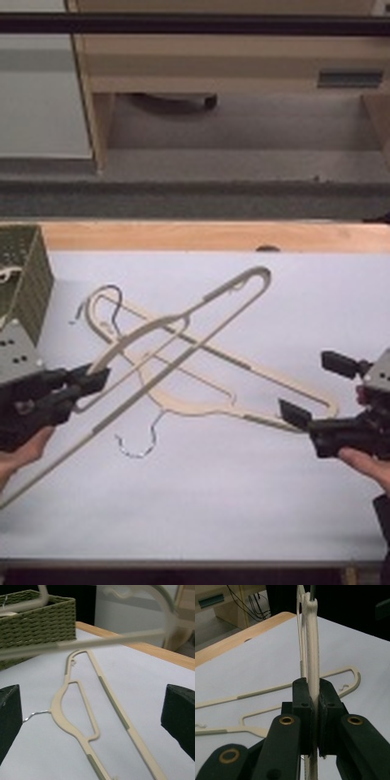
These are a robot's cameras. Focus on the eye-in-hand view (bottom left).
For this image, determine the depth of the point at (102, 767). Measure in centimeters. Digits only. 23.7
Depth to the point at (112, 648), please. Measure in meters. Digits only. 0.508
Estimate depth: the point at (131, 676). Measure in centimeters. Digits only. 40.4
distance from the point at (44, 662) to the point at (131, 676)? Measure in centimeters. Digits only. 21.9
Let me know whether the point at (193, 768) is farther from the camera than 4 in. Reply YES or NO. YES
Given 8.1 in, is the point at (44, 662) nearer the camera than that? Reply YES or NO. NO
